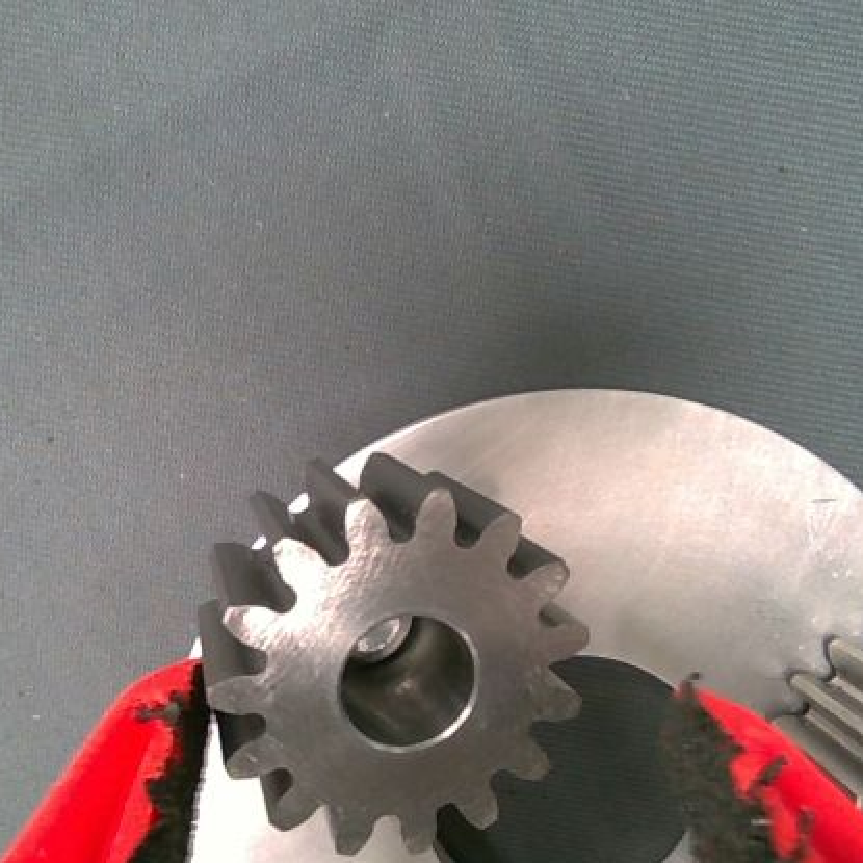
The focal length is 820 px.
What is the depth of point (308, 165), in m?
0.133
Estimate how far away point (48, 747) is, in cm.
14.9
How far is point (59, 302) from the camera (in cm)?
13.6
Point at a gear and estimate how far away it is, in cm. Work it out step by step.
Location: (412, 612)
Edges: (219, 594), (533, 721)
Size in pixels = √((533 − 219)² + (721 − 594)²) = 339 px
Actual size ≈ 3.6 cm
Distance from the camera = focal length × actual size ÷ size in pixels = 820 × 3.6 ÷ 339 = 8.7 cm
